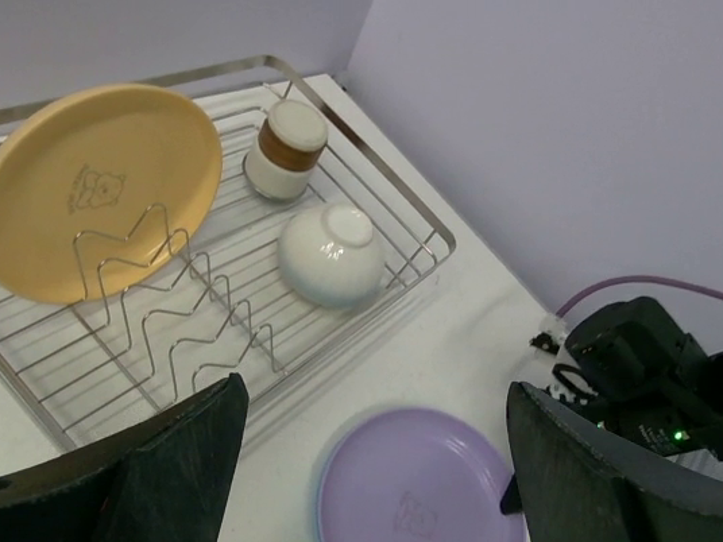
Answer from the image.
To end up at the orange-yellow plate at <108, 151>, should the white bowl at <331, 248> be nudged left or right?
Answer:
Left
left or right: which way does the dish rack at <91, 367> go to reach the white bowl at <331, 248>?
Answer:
Right
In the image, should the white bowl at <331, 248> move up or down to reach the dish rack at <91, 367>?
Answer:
Down
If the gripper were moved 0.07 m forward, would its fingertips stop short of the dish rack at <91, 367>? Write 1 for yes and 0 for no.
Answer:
1
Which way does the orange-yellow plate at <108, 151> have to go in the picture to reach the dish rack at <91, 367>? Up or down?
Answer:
Down
